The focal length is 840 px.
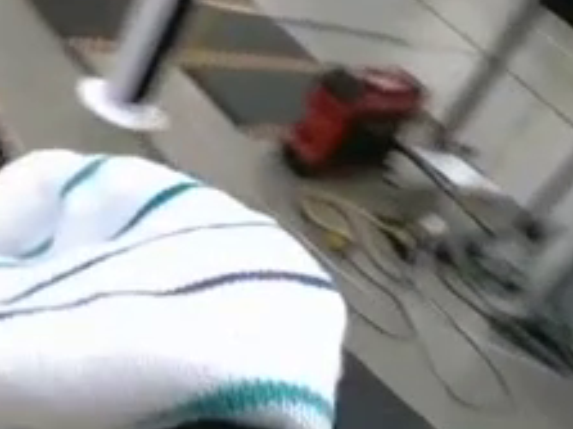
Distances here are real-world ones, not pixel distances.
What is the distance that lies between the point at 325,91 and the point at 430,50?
220.6 centimetres

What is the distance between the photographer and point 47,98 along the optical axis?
2684 mm

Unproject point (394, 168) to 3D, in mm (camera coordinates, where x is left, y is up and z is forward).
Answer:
(-423, 183, 3466)

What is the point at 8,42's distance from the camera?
2.853 meters

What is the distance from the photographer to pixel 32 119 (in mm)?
2542

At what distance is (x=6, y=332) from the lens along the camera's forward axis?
3.75 inches

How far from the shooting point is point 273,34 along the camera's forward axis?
13.858 ft

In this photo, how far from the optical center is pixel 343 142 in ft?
10.180

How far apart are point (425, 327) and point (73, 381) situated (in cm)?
272.1

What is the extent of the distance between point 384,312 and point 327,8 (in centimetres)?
268.0

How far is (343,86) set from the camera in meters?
3.045

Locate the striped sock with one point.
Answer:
[217,324]

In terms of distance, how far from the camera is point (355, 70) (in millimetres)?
3108

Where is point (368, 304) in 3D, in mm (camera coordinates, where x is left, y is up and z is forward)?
(-250, -286, 2677)
